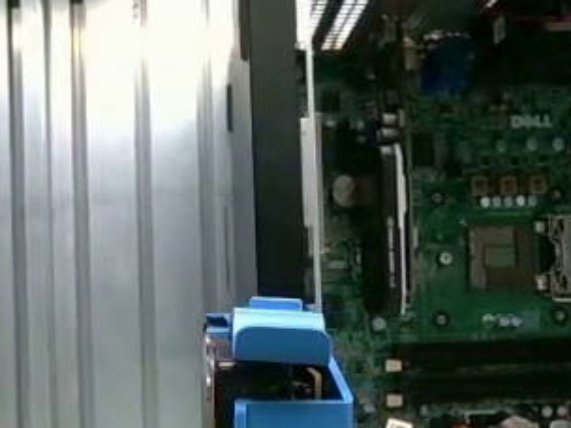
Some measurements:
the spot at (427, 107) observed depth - 47.5 centimetres
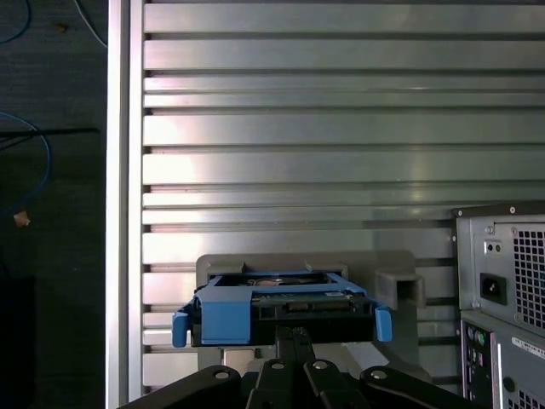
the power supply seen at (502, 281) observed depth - 29.0 centimetres
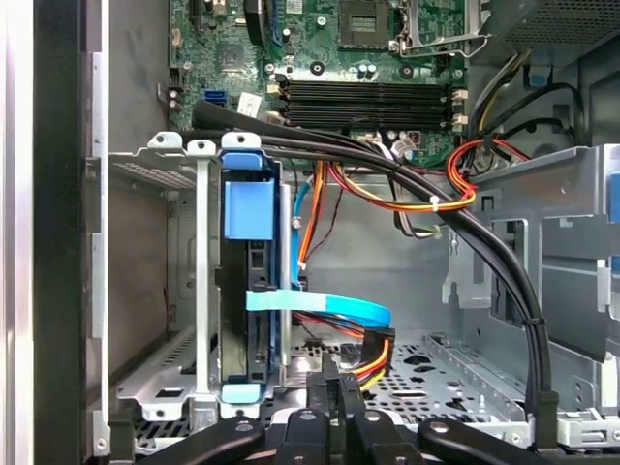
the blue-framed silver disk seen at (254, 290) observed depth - 17.7 centimetres
